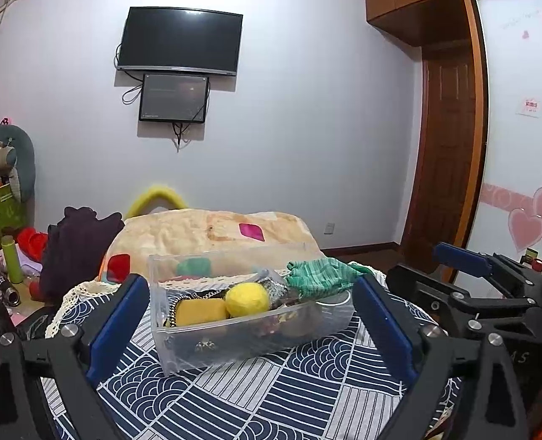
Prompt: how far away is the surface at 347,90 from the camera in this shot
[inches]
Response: 67.7 in

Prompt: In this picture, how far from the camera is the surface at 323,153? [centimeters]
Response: 181.2 cm

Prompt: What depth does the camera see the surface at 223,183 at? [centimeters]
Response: 162.6 cm

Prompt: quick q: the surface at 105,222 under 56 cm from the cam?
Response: no

